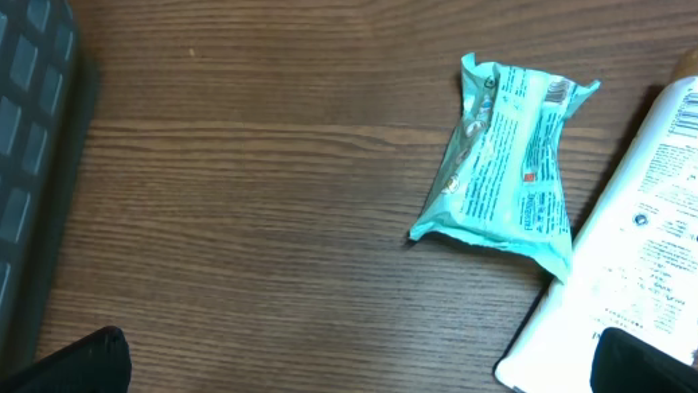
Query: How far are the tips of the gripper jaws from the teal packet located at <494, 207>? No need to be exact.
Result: The gap is 14 centimetres.
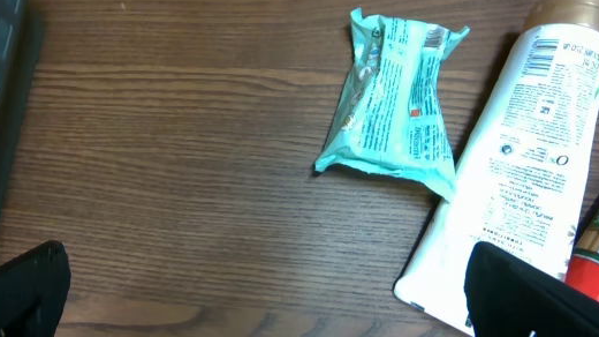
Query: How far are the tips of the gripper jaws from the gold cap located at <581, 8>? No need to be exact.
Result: The gap is 25 centimetres.
